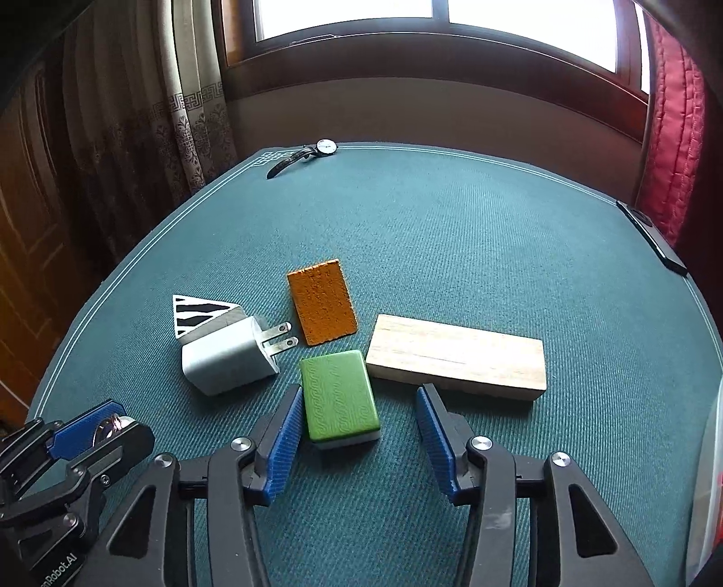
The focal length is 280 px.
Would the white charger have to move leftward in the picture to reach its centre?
No
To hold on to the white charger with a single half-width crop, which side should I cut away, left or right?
Right
